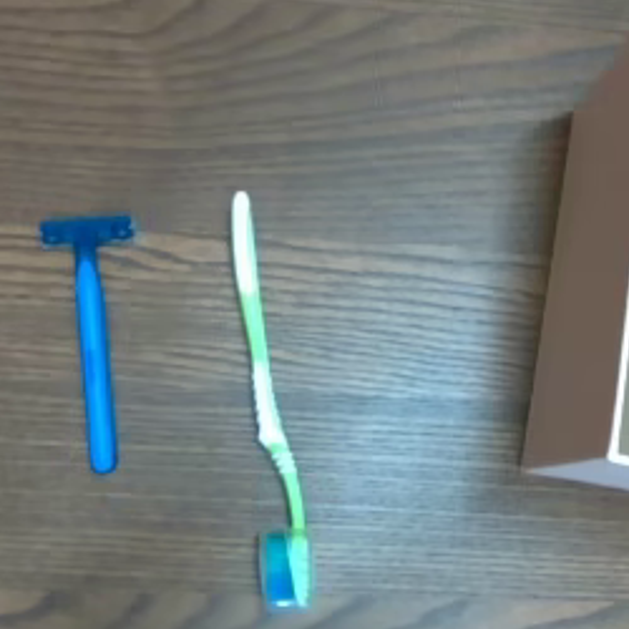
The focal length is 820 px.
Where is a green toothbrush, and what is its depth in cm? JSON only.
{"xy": [285, 544], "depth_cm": 35.4}
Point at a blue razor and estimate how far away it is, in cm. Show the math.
Pixel: (79, 235)
Opposite edges: (88, 217), (88, 426)
Apparent size = 426 - 217 = 209 px
Actual size ≈ 9.4 cm
Depth = focal length · actual size / apparent size = 820 · 9.4 / 209 = 36.9 cm
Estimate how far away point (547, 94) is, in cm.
41.0
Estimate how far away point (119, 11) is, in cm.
38.9
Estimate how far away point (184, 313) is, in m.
0.37
